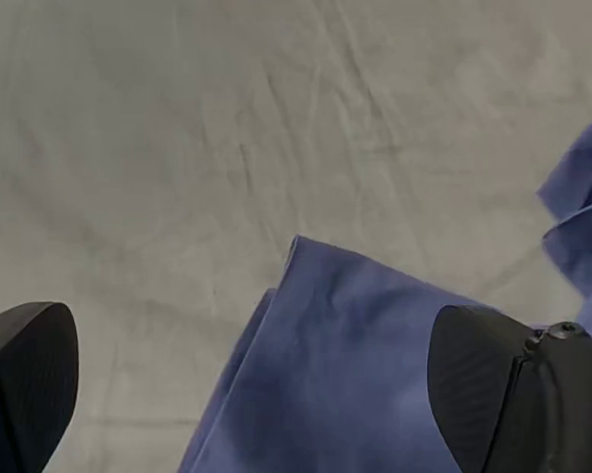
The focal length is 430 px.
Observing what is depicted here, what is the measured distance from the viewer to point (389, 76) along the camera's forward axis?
0.827 feet

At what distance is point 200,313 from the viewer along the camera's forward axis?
0.186 m

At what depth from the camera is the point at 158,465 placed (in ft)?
0.527

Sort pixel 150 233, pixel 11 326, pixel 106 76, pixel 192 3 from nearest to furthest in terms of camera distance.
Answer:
pixel 11 326, pixel 150 233, pixel 106 76, pixel 192 3

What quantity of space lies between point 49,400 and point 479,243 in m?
0.201

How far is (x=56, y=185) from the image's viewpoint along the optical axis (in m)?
0.194

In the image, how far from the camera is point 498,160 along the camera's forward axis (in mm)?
240

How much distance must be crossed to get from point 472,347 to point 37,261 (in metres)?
0.179

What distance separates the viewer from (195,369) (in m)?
0.177

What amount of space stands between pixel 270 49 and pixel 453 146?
12.5 centimetres

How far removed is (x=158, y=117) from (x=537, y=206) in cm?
22.2

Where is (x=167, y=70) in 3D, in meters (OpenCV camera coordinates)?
(-0.075, -0.094, 0.230)

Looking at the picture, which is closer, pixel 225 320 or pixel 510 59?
pixel 225 320

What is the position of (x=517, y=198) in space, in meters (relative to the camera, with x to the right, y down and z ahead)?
(0.128, -0.016, 0.233)

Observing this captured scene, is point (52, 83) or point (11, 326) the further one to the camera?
point (52, 83)

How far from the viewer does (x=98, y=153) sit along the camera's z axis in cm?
20.4

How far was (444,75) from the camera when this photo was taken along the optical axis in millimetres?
260

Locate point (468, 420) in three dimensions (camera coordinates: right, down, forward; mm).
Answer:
(39, 44, 93)

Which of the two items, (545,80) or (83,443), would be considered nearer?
(83,443)

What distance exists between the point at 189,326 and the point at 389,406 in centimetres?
9.2

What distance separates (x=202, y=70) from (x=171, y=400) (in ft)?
0.580

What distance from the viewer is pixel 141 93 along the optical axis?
0.727 feet

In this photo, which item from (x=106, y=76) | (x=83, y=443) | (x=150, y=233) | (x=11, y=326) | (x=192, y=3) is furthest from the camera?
(x=192, y=3)
